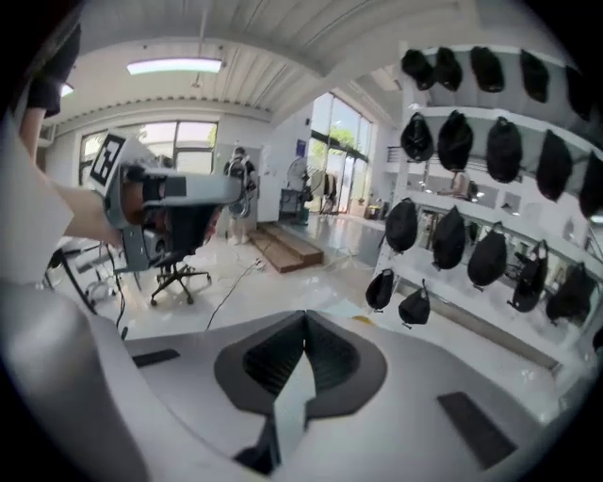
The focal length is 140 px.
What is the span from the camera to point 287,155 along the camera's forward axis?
3208 mm

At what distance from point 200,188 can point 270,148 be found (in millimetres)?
3571

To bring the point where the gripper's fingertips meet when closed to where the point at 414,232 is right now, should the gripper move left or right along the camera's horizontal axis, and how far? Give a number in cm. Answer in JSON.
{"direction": "right", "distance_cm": 46.0}

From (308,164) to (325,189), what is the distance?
2.926 ft

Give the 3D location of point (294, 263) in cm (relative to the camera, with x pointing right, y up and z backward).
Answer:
(-13.3, -28.3, -177.8)

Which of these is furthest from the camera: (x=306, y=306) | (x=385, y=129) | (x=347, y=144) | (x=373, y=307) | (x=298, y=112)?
(x=385, y=129)

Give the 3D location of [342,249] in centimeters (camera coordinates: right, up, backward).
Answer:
(48.6, -10.5, -179.2)

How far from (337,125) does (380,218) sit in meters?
3.797

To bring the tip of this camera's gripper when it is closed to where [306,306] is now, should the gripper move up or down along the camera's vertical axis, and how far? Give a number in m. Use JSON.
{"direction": "down", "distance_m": 0.540}

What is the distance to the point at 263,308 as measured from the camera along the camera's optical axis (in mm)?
1133

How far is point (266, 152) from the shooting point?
271.5 cm

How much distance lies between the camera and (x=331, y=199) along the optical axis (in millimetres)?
4284

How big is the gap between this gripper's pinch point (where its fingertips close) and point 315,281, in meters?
1.552

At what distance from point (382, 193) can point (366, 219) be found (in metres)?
2.203

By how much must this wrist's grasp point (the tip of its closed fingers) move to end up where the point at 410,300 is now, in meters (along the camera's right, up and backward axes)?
(0.503, -0.230, -0.441)

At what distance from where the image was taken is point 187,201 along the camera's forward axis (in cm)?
10.6

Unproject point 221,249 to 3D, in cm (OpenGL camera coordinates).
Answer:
(-132.4, -14.5, -206.8)

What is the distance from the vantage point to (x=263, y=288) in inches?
54.19

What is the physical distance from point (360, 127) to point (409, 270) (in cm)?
606.3

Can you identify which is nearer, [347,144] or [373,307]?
[373,307]

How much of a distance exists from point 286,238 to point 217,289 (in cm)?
131.6

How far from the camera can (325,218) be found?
151.18 inches

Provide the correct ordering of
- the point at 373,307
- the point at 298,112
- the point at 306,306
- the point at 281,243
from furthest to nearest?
the point at 298,112
the point at 281,243
the point at 306,306
the point at 373,307

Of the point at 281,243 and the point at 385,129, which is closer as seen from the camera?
the point at 281,243

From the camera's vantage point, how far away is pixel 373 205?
17.257 ft

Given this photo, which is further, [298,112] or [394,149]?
[394,149]

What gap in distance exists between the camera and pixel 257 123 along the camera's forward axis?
2.533 metres
